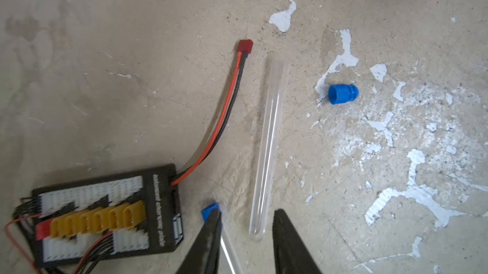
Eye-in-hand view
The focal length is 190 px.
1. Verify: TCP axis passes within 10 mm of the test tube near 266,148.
no
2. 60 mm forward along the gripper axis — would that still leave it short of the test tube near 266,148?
yes
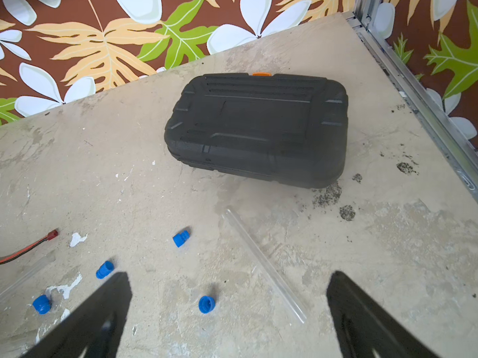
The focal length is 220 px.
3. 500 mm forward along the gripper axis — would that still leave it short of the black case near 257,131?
no
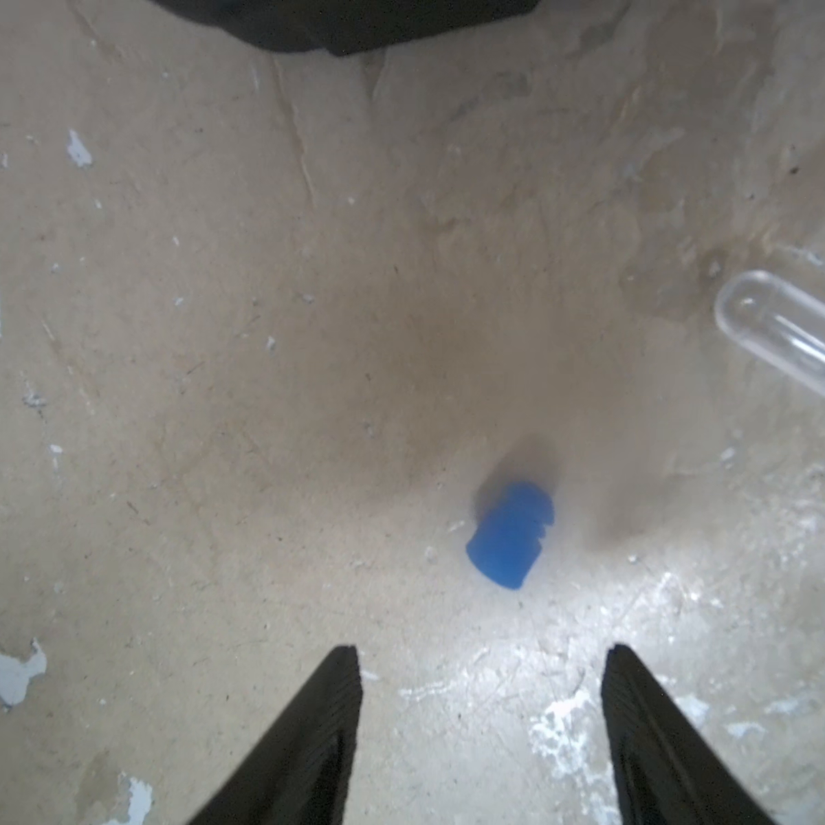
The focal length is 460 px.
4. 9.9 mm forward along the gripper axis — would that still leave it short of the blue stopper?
yes
